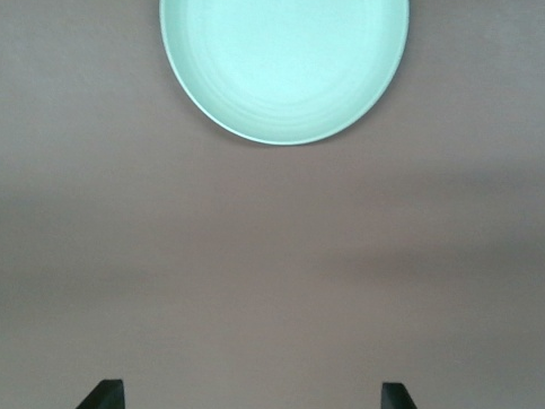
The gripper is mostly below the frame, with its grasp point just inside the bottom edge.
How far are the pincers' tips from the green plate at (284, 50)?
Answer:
352mm
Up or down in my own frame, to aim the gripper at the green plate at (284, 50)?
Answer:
up
